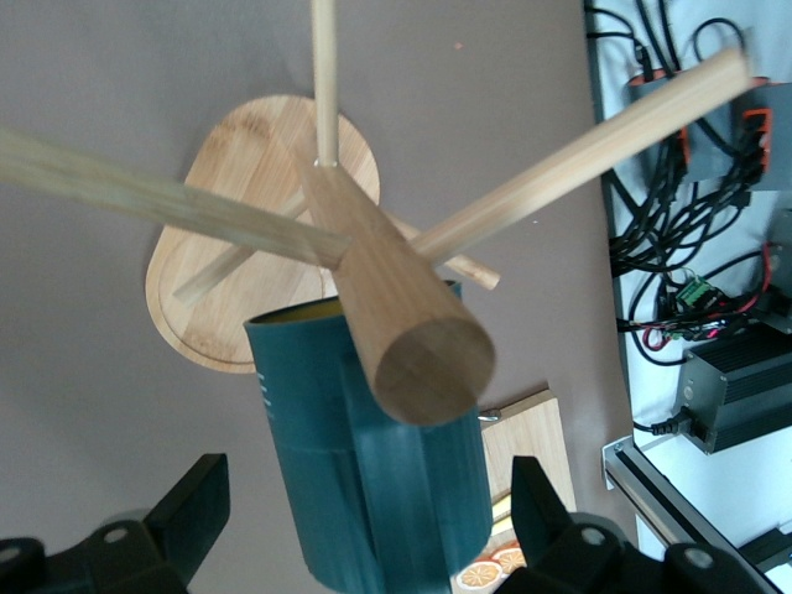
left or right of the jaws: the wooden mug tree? right
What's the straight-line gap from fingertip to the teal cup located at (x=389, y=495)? about 0.029 m
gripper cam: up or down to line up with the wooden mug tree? up
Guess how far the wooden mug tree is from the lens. about 0.086 m
